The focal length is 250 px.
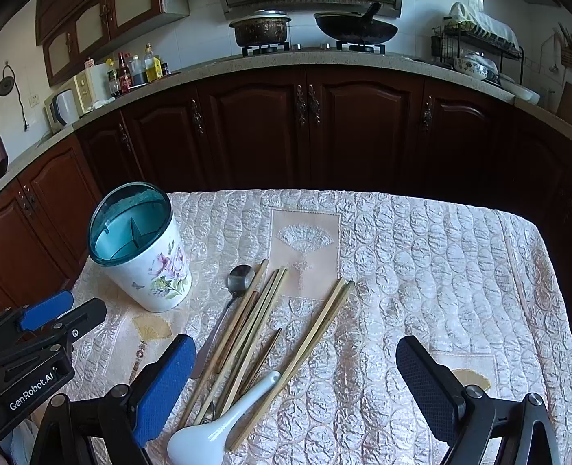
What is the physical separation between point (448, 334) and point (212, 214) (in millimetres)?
375

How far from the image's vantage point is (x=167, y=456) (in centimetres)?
15.2

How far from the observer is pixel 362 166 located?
0.910 metres

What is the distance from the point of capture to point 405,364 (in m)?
0.088

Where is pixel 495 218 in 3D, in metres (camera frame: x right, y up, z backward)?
(0.347, 0.039, -0.312)

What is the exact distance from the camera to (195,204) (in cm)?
40.0

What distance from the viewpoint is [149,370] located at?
0.074m

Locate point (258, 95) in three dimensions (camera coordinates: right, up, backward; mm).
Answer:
(-98, 488, -791)

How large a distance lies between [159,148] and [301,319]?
101.6cm

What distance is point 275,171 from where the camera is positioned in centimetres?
98.4

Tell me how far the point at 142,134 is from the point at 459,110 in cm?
125.3

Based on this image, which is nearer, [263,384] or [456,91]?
[263,384]

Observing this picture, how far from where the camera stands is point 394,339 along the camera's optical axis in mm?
241

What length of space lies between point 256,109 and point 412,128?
0.554m

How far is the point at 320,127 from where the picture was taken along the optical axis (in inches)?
33.01

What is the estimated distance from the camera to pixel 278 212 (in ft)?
1.220

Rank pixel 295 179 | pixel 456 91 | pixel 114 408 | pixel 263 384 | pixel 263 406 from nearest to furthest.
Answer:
pixel 114 408
pixel 263 406
pixel 263 384
pixel 456 91
pixel 295 179

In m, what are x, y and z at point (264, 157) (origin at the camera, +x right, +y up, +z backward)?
(-0.085, 0.296, -0.954)

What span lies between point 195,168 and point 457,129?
3.468ft

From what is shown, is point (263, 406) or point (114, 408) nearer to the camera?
point (114, 408)

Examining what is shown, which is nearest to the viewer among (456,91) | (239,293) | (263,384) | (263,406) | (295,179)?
(263,406)

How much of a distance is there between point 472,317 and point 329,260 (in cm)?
21.2

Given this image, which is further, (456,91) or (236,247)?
(456,91)
